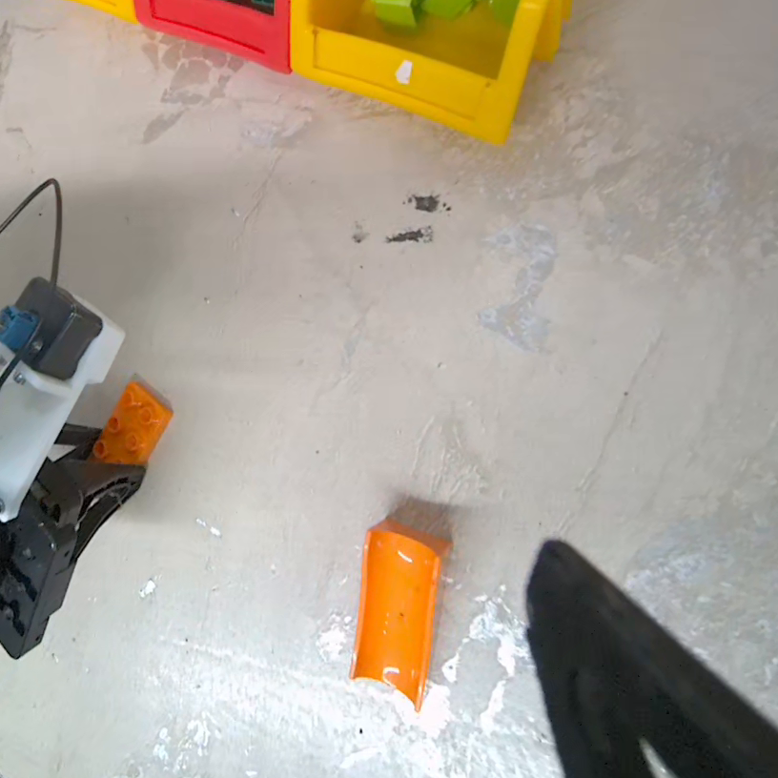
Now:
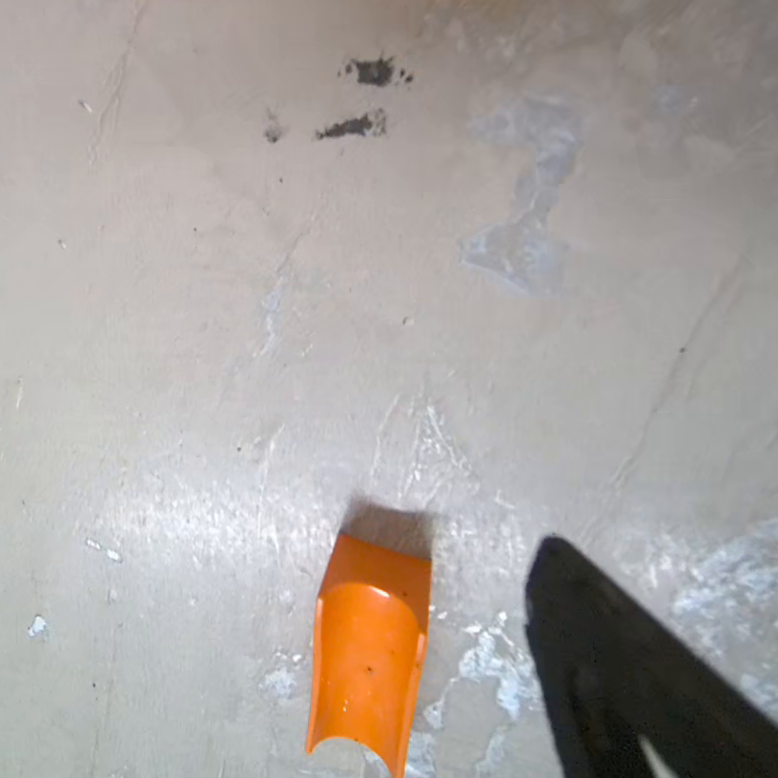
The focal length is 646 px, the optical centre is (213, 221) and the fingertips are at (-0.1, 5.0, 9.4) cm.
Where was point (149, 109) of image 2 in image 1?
[277, 216]
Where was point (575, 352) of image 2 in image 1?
[554, 392]
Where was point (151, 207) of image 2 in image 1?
[271, 279]
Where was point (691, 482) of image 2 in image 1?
[635, 489]
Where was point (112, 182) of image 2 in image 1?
[246, 262]
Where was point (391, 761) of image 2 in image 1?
[414, 702]
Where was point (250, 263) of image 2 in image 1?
[336, 320]
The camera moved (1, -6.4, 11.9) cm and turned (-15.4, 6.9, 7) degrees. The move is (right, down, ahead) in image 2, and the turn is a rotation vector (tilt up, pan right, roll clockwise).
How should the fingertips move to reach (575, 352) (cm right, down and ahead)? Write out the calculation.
Same point in image 1: (554, 392)
Lens distortion: small
With the camera's turn undone = (554, 392) rotated by (15.4, -6.9, -7) degrees = (459, 176)
Shift in y = 176 − 352 = -176 px
Pixels from centre = 176 − 221 = -45 px
Depth = (focal length × move down − pixels from centre × move ahead) / shift = (646 × (-6.4) − (-45) × 11.9) / (-176) = (-4134.4 − (-535.5)) / (-176) = -3598.9 / (-176) = 20.4 cm
Right of the camera ≈ 11.5 cm
Down from the camera ≈ 3.9 cm
From the fingertips = (right, down, depth) − fingertips = (11.5, 3.9, 20.4) − (-0.1, 5.0, 9.4) = (11.6, -1.1, 11.0) cm
If I closed now, would that point be between the fingertips? no
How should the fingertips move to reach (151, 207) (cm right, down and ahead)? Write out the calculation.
Same point in image 1: (271, 279)
Lens distortion: small
With the camera's turn undone = (271, 279) rotated by (15.4, -6.9, -7) degrees = (189, 101)
Shift in y = 101 − 207 = -106 px
Pixels from centre = 101 − 221 = -120 px
Depth = (focal length × move down − pixels from centre × move ahead) / shift = (646 × (-6.4) − (-120) × 11.9) / (-106) = (-4134.4 − (-1428)) / (-106) = -2706.4 / (-106) = 25.5 cm
Right of the camera = (x − centre x) × depth / focal length = (151 − 213) × 25.5 / 646 = -2.4 cm
Down from the camera = (y − centre y) × depth / focal length = (207 − 221) × 25.5 / 646 = -0.6 cm
From the fingertips = (right, down, depth) − fingertips = (-2.4, -0.6, 25.5) − (-0.1, 5.0, 9.4) = (-2.3, -5.6, 16.1) cm
If I closed now, would that point be between the fingertips? no
